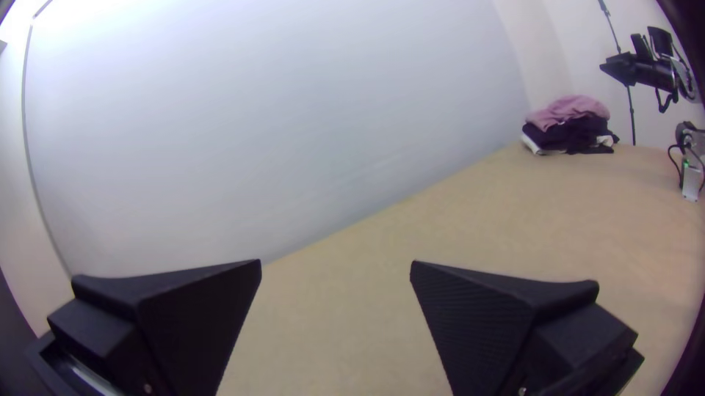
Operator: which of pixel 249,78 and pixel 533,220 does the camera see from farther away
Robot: Farther: pixel 249,78
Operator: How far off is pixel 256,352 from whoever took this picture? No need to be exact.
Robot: It's about 297 millimetres away.
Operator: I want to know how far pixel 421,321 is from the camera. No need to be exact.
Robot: 261 millimetres.
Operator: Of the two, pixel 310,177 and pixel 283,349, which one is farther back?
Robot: That would be pixel 310,177.
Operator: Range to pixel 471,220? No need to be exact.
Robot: I'd say 421 millimetres.
